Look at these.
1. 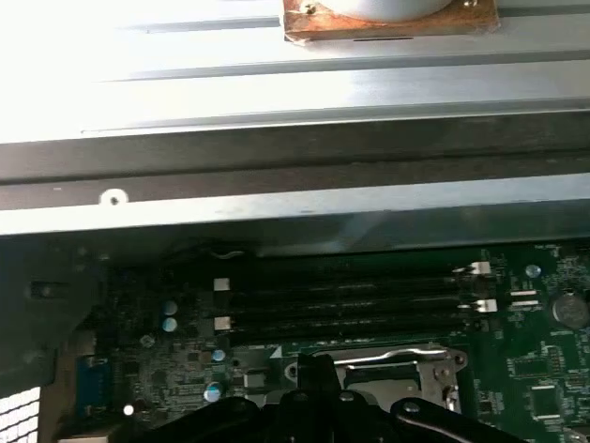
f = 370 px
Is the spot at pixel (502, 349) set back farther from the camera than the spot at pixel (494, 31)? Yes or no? no
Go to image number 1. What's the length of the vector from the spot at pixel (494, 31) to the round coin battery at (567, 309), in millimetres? ~203 mm
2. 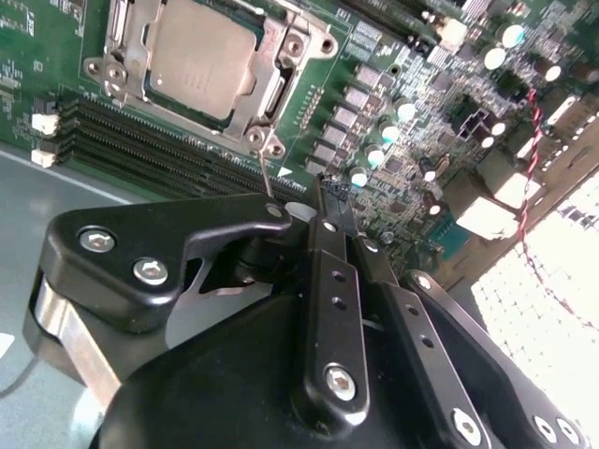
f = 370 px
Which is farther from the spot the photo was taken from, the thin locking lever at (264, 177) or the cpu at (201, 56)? the thin locking lever
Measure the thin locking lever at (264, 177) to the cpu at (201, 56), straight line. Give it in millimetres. ~66 mm
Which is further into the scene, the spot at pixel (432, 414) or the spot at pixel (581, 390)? the spot at pixel (581, 390)
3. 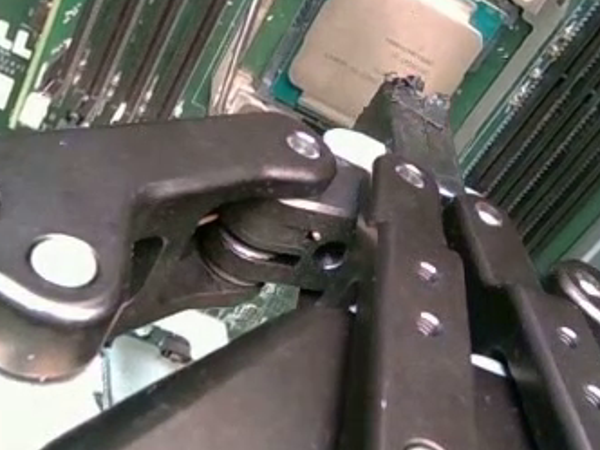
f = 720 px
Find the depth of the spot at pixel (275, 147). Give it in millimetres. ~108 mm
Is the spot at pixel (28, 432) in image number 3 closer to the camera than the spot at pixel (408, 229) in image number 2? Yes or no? yes
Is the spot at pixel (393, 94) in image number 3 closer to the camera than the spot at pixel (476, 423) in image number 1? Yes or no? no
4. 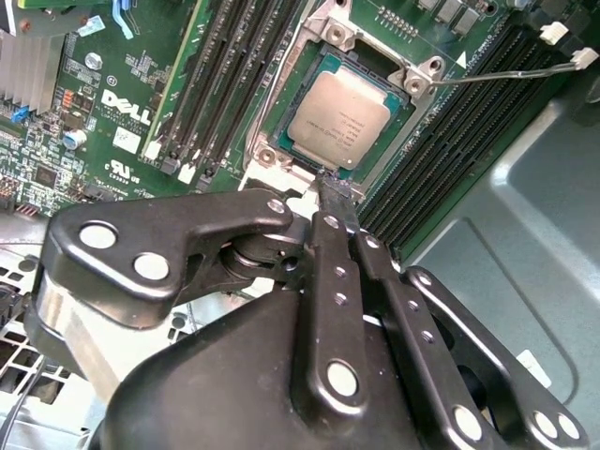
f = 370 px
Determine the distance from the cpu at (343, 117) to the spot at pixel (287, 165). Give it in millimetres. ~41 mm
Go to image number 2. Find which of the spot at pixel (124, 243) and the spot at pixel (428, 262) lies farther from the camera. the spot at pixel (428, 262)
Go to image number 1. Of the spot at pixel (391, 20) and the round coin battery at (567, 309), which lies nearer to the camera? the round coin battery at (567, 309)
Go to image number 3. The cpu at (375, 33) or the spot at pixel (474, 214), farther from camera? the cpu at (375, 33)
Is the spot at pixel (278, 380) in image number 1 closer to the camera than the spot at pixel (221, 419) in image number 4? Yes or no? no
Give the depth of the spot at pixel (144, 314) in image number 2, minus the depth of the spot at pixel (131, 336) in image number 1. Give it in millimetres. -142 mm
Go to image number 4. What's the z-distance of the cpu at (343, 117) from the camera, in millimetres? ~188 mm
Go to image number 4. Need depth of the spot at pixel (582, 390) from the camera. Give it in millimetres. ~124 mm
